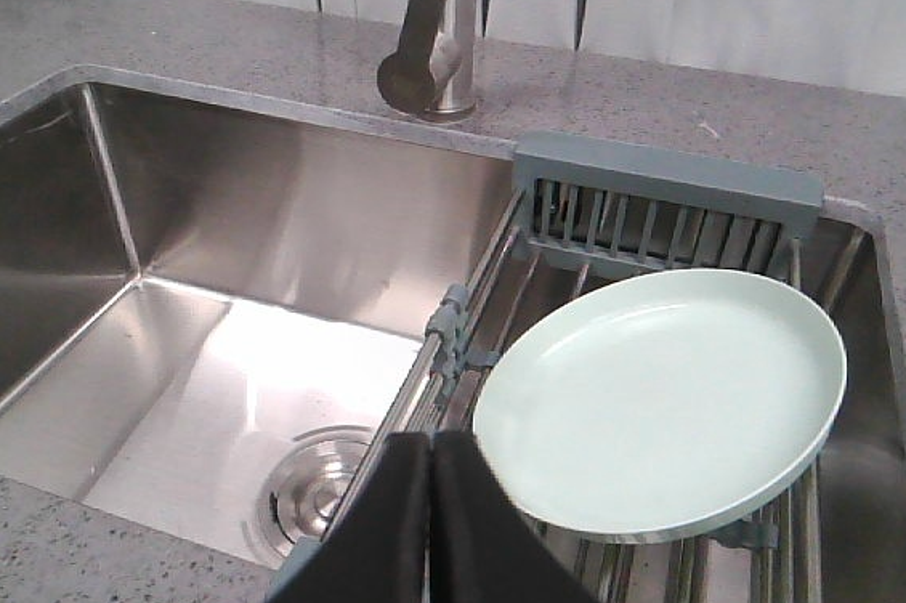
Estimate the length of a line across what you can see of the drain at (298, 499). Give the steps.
Actual size ≈ 10.4 cm
Endpoints: (273, 547), (336, 427)
Size in the image = √((336 − 273)² + (547 − 427)²) = 136 px
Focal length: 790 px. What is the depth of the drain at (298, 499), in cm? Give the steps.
Depth = focal length × actual size / size in the image = 790 × 10.4 / 136 = 60.4 cm
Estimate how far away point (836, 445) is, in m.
0.408
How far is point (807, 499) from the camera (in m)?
0.330
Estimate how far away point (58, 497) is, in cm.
30.7
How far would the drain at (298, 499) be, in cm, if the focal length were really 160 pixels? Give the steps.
Depth = focal length × actual size / size in the image = 160 × 10.4 / 136 = 12.2 cm
